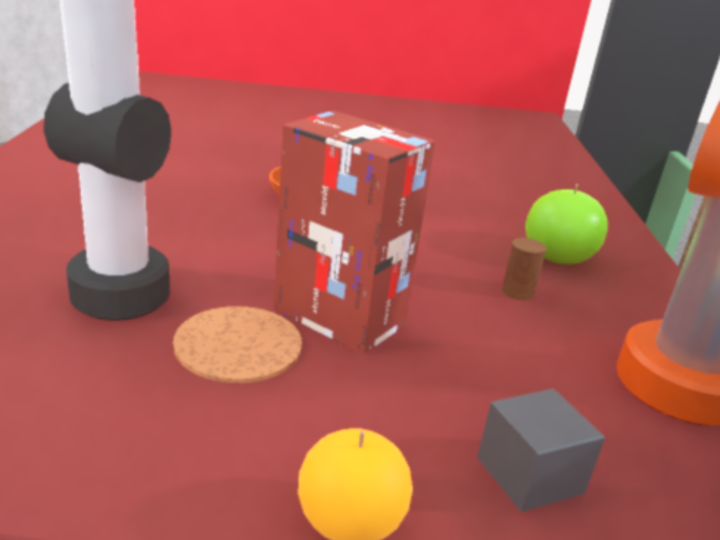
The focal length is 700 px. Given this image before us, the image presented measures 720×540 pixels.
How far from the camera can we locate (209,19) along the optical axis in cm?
124.6

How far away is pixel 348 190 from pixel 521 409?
196 mm

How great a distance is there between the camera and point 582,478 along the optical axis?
440 millimetres

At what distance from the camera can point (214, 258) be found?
677 millimetres

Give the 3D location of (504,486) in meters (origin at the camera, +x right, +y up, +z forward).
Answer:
(0.090, -0.136, 0.443)

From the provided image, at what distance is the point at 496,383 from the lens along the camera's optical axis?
1.792 feet

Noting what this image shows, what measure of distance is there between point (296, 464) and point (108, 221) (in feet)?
0.798

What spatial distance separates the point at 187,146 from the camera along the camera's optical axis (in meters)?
0.953

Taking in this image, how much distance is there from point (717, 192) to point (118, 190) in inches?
16.76

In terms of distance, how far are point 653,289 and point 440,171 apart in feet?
1.130

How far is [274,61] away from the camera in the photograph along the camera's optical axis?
127.7 cm

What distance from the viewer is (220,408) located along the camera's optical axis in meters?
0.484

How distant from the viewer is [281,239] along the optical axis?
0.571 metres

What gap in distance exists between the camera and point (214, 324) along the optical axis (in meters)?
0.568

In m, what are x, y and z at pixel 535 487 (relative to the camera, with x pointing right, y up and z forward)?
(0.105, -0.130, 0.423)

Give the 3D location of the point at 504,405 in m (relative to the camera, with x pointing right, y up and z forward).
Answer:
(0.090, -0.085, 0.443)
